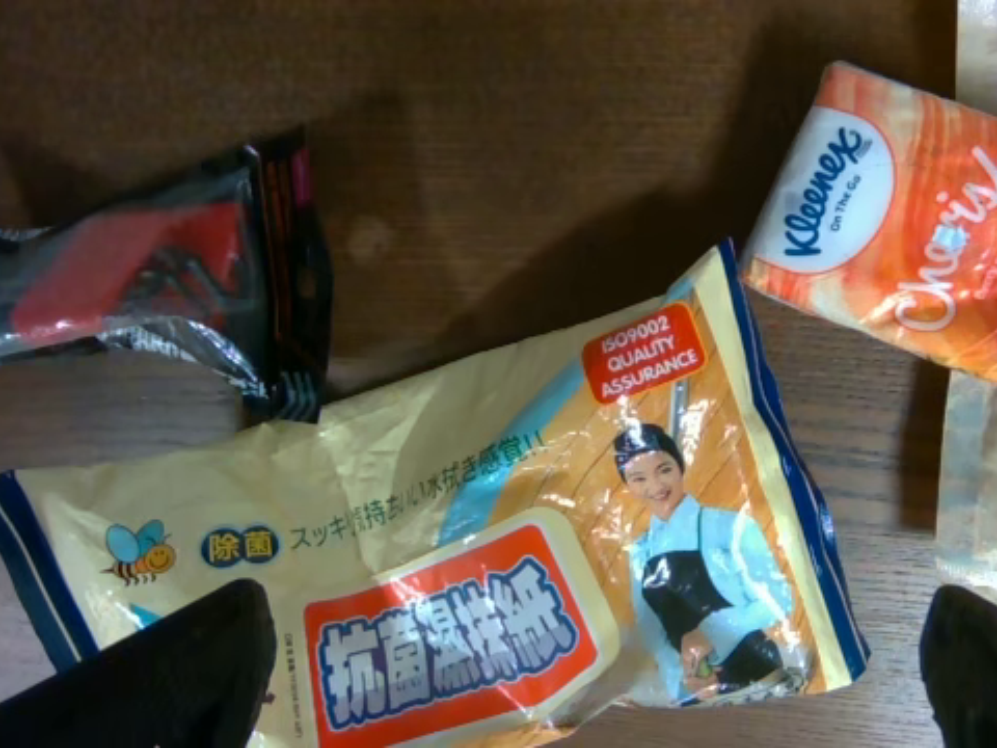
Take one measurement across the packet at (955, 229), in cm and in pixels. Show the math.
True span: about 5.2 cm
Edge pixels: (911, 350), (996, 118)
Span in the image = sqrt((996 - 911)^2 + (350 - 118)^2) = 247 px
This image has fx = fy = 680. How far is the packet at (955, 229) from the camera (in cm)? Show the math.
Depth = focal length * true span / span in the image = 680 * 5.2 / 247 = 14.3 cm
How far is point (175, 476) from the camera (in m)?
0.190
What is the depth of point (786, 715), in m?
0.218
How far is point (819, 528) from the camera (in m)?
0.181
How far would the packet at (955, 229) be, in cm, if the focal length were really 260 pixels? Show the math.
Depth = focal length * true span / span in the image = 260 * 5.2 / 247 = 5.5 cm
